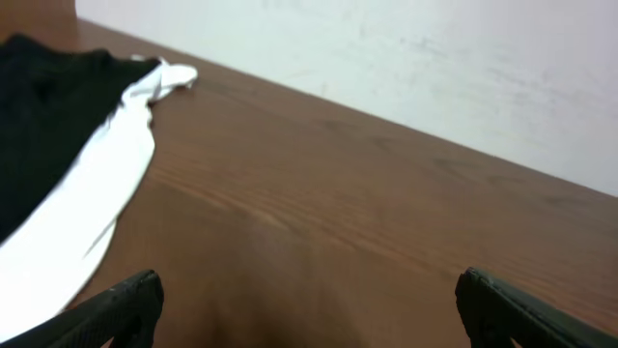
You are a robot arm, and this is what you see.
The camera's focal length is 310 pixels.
Centering the claw on the black garment @ <61, 87> means moving it 28.9 centimeters left and 0.5 centimeters up.
In the gripper's forward direction, the gap from the tips to the white garment @ <52, 252> measures 10.5 centimeters.
Taken left-right from the claw, the white garment @ <52, 252> is located 18.6 centimeters left.
Along where the gripper points, the separation between its tips and the black garment @ <61, 87> is 29.4 centimeters.
